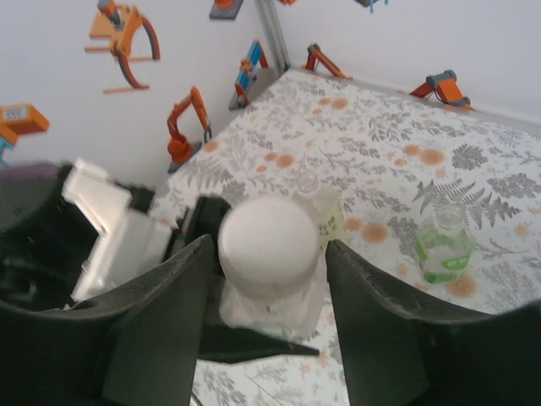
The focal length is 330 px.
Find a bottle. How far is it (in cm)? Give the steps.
Position in the image: (444, 244)
Edges: (416, 252), (470, 235)
Size in pixels = √((470 − 416)² + (252 − 235)²) = 57 px
Actual size ≈ 7.0 cm
Distance from the camera = focal length × actual size ÷ size in pixels = 330 × 7.0 ÷ 57 = 40.5 cm
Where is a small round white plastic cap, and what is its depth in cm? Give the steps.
Position in the image: (267, 237)
Edges: (263, 197), (273, 298)
Size in pixels = √((273 − 263)² + (298 − 197)²) = 101 px
Actual size ≈ 3.9 cm
Distance from the camera = focal length × actual size ÷ size in pixels = 330 × 3.9 ÷ 101 = 12.7 cm
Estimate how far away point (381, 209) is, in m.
0.591
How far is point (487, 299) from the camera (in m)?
0.458
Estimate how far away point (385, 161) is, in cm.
65.2
